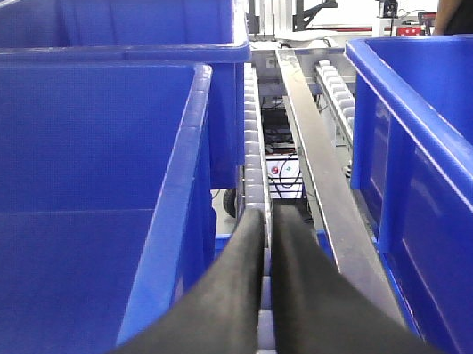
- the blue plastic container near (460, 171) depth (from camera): 8.5 in.
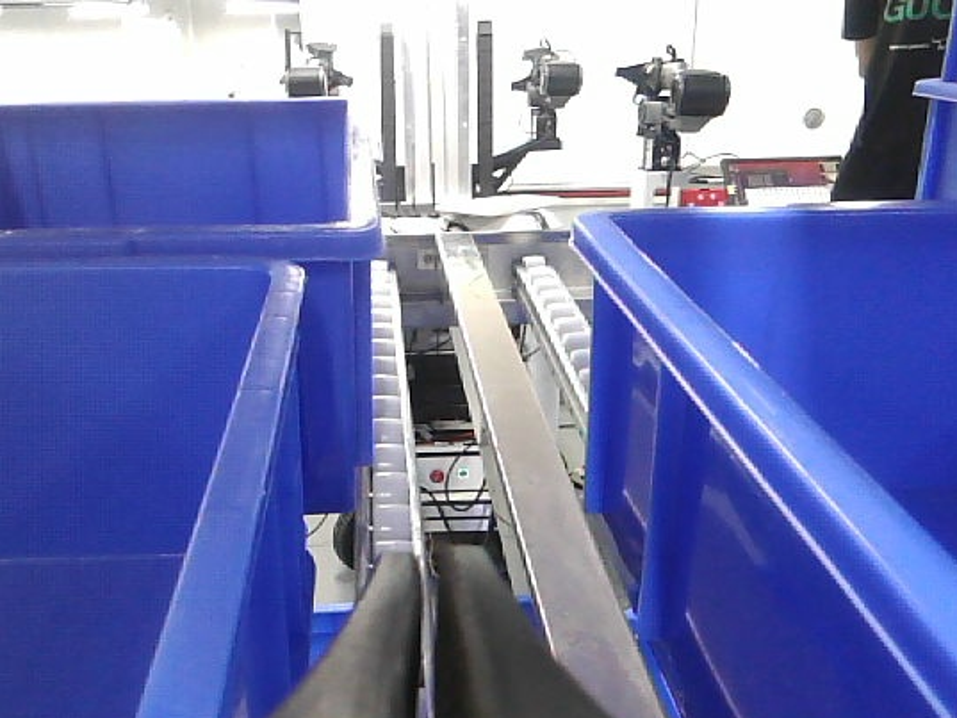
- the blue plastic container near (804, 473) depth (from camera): 8.5 in.
